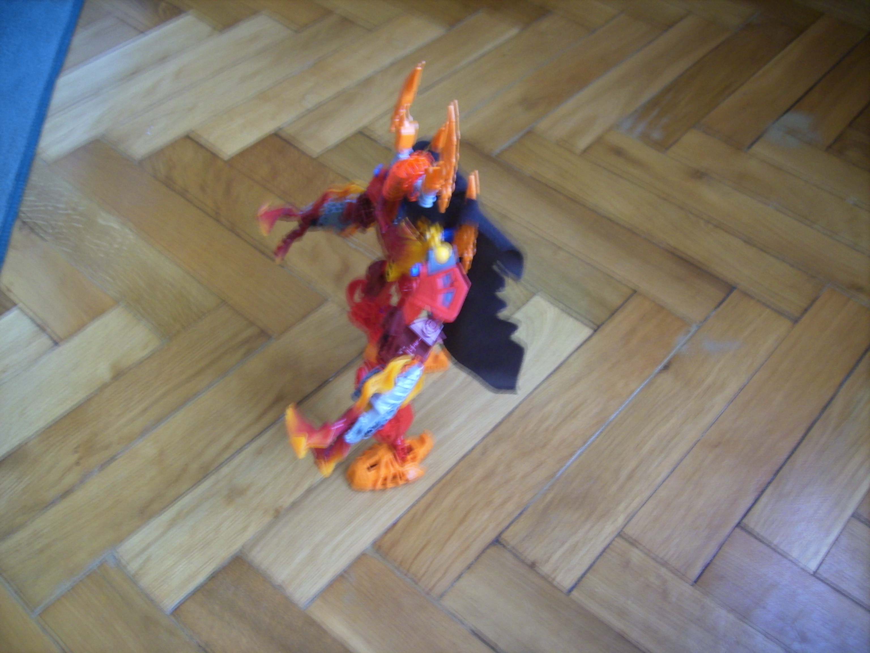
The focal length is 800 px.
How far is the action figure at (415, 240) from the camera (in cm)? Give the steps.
Endpoints: (423, 64), (355, 489)
Real span ~ 23.5 cm
Span in the image = sqrt((423 - 355)**2 + (489 - 64)**2) = 430 px
Depth = focal length * real span / span in the image = 800 * 23.5 / 430 = 43.7 cm
